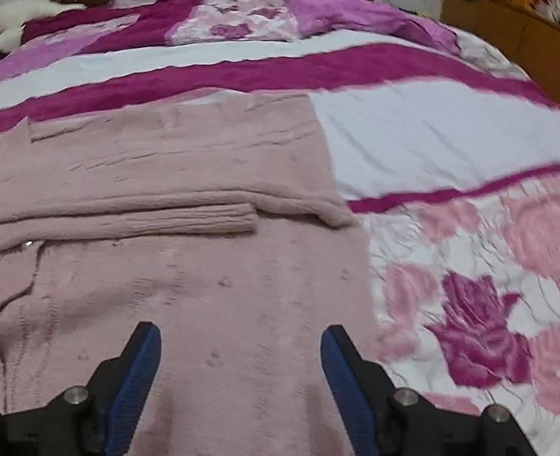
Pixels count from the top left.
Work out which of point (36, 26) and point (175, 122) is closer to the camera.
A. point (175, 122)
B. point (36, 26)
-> A.
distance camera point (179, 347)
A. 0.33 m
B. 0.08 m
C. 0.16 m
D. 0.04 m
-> C.
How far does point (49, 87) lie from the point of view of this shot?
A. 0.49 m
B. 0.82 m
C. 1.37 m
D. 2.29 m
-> A.
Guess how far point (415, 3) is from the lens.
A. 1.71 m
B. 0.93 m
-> A.
